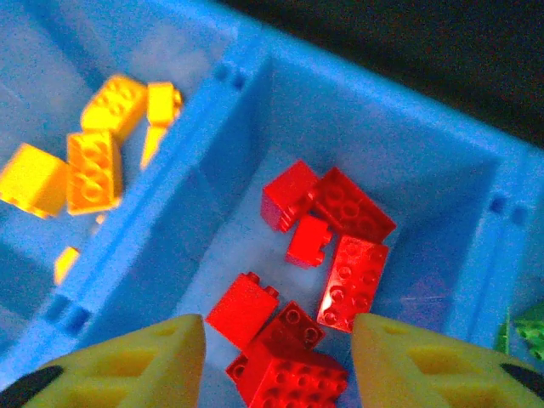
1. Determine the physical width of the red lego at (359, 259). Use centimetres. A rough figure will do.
3 cm
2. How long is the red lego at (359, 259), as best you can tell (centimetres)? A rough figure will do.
6 cm
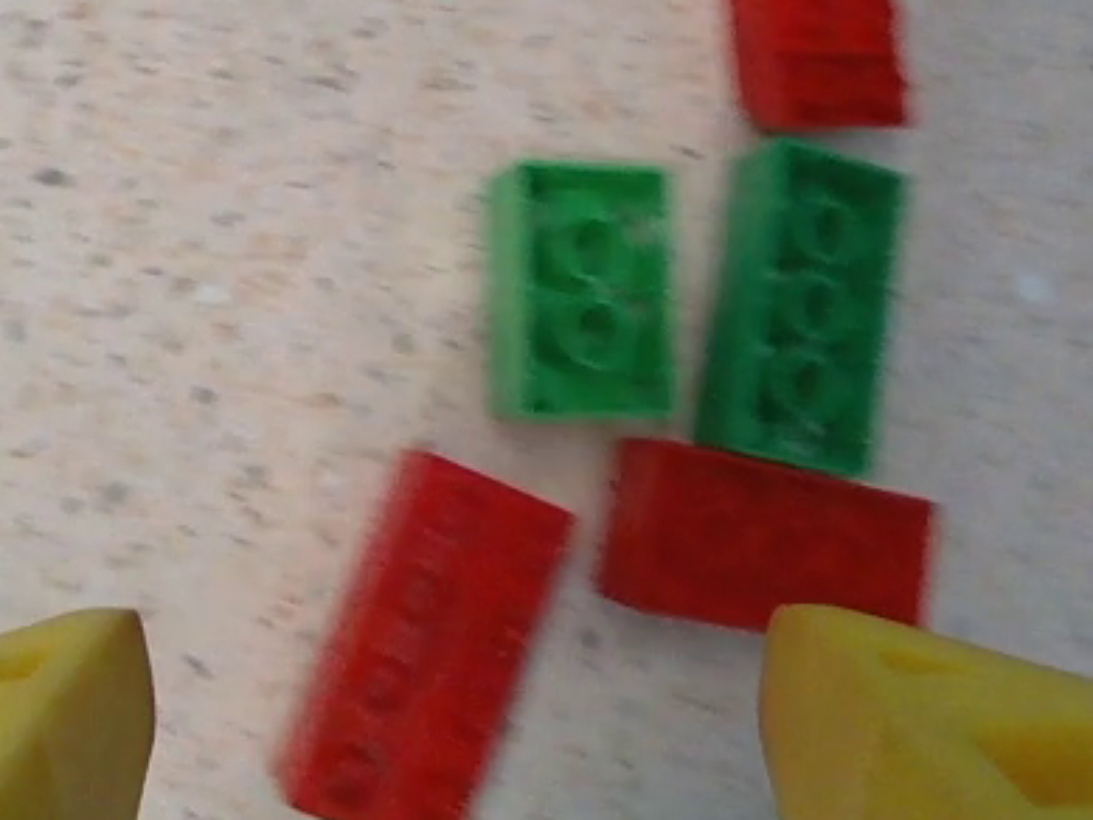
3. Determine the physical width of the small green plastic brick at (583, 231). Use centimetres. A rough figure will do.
3 cm
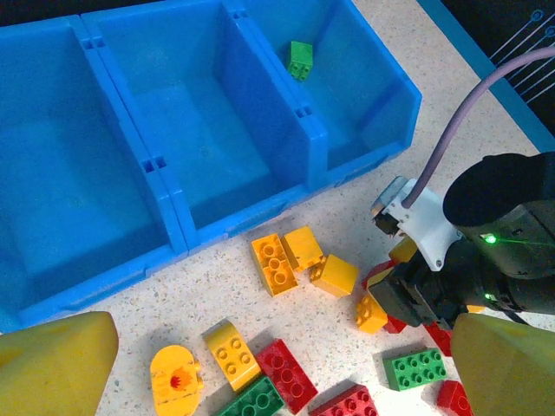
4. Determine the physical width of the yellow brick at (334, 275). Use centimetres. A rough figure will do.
5 cm
